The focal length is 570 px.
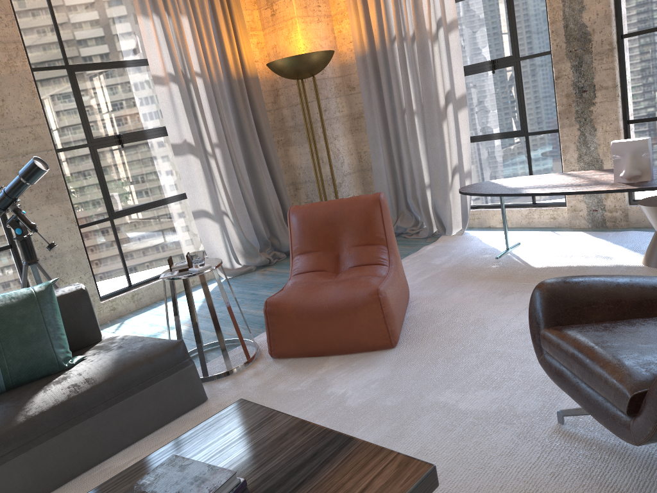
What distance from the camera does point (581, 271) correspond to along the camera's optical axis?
3712 millimetres

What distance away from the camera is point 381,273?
3404 mm

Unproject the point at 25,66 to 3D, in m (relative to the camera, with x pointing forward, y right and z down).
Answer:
(4.25, -2.27, -1.35)

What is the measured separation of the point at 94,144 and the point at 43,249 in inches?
37.9

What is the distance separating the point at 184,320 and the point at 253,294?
599 mm

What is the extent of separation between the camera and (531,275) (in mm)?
3821

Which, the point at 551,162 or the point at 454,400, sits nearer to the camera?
the point at 454,400

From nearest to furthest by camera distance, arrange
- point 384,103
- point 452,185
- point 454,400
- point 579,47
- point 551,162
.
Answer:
1. point 454,400
2. point 579,47
3. point 551,162
4. point 452,185
5. point 384,103

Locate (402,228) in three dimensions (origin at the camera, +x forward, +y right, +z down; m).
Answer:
(5.63, 0.73, -0.17)

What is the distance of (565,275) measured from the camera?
3.70m

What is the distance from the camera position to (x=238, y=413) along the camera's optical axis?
83.0 inches

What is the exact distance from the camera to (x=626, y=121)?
431 cm

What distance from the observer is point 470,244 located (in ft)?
16.0

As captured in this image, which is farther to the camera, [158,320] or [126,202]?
[126,202]

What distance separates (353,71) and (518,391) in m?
4.21

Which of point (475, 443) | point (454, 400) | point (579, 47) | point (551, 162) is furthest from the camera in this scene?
point (551, 162)

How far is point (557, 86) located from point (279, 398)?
334 cm

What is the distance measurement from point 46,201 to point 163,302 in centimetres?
126

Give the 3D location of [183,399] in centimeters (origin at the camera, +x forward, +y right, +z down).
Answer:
(285, -73, 77)

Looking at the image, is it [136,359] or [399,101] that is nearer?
[136,359]

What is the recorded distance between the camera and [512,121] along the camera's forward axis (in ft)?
16.2

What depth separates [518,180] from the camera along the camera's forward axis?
4390mm

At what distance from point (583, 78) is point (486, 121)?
0.93 meters
